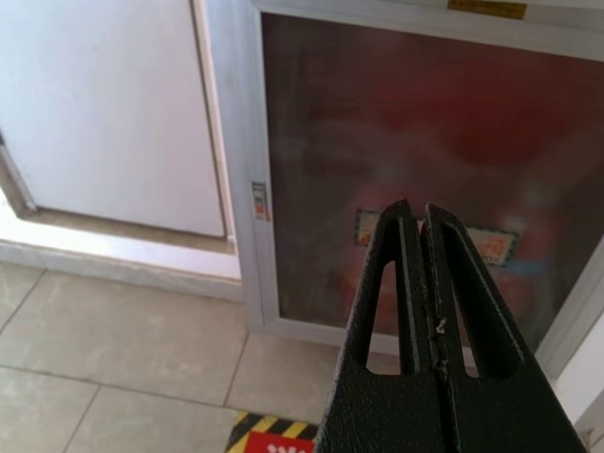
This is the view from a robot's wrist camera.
the depth at the point at 110,381? (in cm) No need to be exact. Spell it out.
one hundred twenty-nine centimetres
Camera distance of the point at 436,92? (in cm) No need to be exact. Spell it out.
sixty-nine centimetres
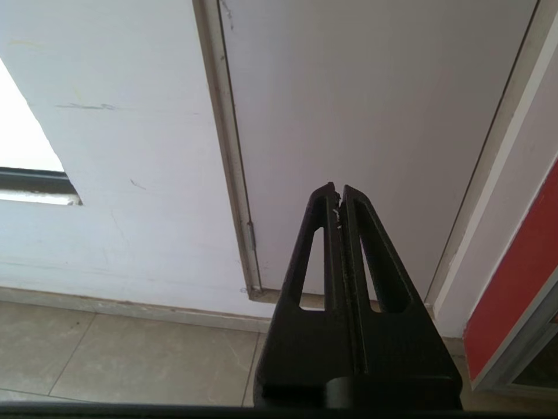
the depth at the point at 11,312? (in cm) No need to be exact. Spell it out.
one hundred thirty-nine centimetres
Camera distance of the point at 444,180? (in cm) No need to be exact. Spell it out.
seventy-eight centimetres
